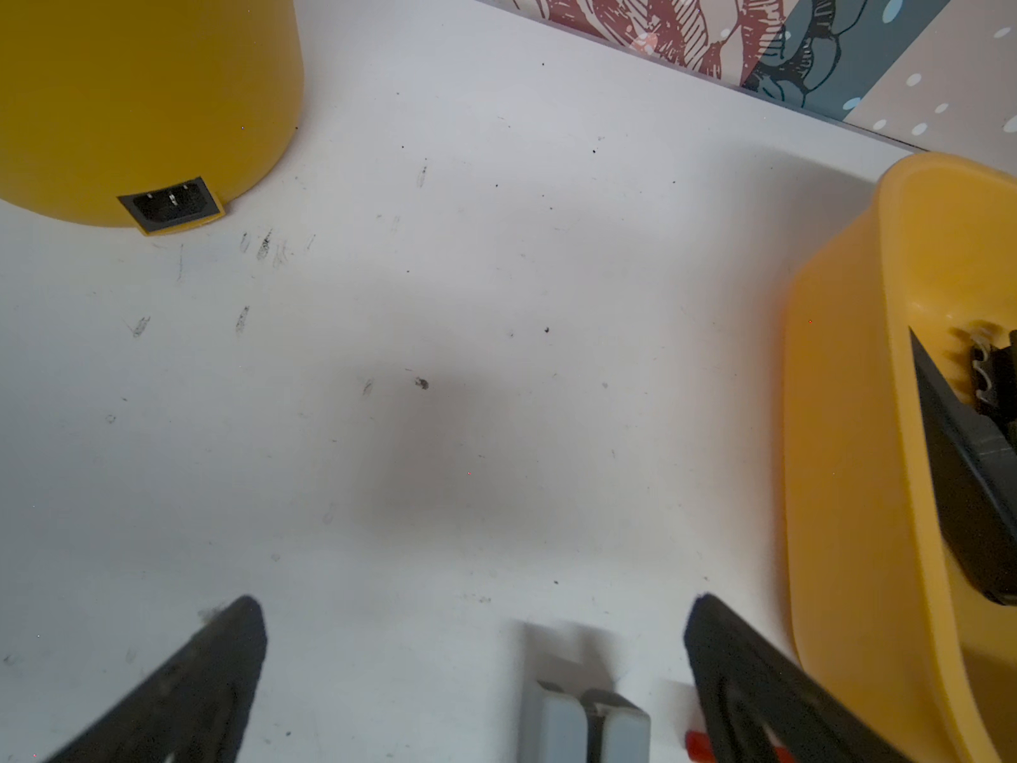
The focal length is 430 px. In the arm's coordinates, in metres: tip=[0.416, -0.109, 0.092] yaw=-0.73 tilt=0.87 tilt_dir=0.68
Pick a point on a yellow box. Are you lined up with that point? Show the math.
Yellow box: at (961, 258)
Going straight down, the gripper lands at: (435, 592)
Gap right in the picture ~ 0.265 m
Gap up in the picture ~ 0.147 m
Picture right, in the arm's axes = (cos(yaw), sin(yaw)) = (cos(-0.73), sin(-0.73)) = (0.745, -0.667)
Picture up, in the arm's axes = (-sin(yaw), cos(yaw)) = (0.667, 0.745)
Move = gap right * picture right + gap up * picture up = 0.265 * (0.745, -0.667) + 0.147 * (0.667, 0.745) = (0.295, -0.067) m
Target = tip + move = (0.416, -0.109) + (0.295, -0.067) = (0.711, -0.176) m
Length of the move = sqrt(0.295**2 + (-0.067)**2) = 0.303 m
Lined up (within 0.02 m)? 0.303 >= 0.02, so no
